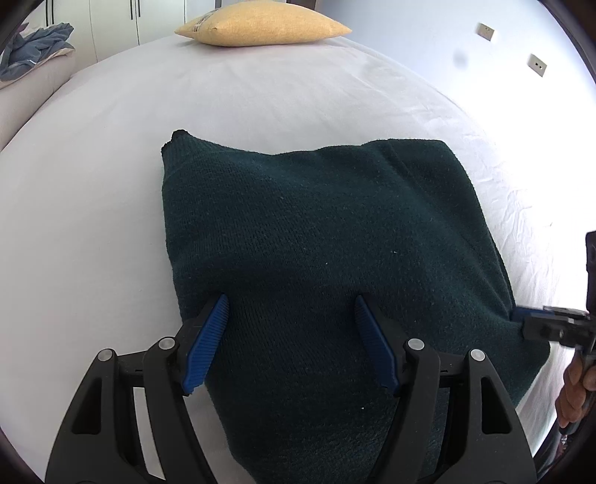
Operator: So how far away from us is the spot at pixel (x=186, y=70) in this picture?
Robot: 13.0 inches.
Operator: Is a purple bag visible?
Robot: No.
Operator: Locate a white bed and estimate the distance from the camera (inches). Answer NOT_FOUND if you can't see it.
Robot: (x=93, y=223), 5.9 inches
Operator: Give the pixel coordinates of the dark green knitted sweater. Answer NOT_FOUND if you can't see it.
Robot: (x=317, y=231)
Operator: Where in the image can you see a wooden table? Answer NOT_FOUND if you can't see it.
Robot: NOT_FOUND
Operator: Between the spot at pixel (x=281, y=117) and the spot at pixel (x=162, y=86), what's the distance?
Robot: 9.8 inches.
